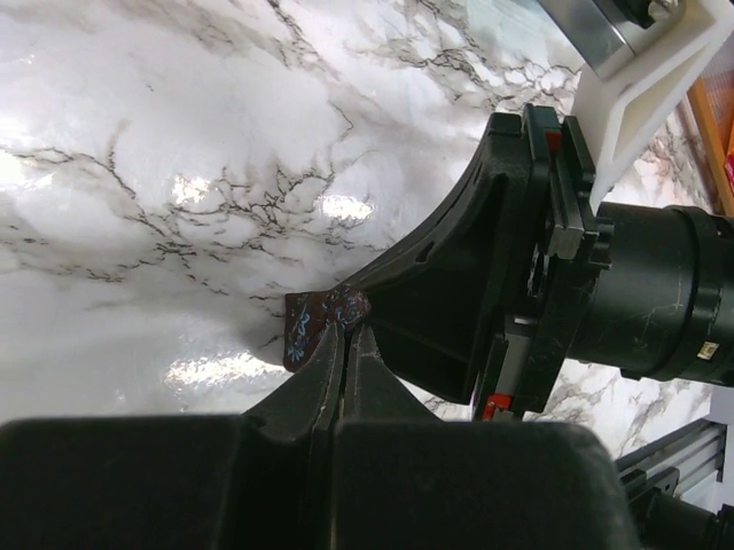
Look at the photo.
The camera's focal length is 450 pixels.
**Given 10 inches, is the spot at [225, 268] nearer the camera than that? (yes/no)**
yes

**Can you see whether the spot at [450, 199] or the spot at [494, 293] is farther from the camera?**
the spot at [450, 199]

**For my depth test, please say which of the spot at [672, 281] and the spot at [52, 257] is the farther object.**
the spot at [52, 257]

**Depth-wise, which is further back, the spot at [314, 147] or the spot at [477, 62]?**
the spot at [477, 62]

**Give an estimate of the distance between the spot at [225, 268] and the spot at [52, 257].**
2.4 inches

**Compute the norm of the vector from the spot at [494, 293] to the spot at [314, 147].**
4.5 inches

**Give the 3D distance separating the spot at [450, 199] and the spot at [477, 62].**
6.2 inches

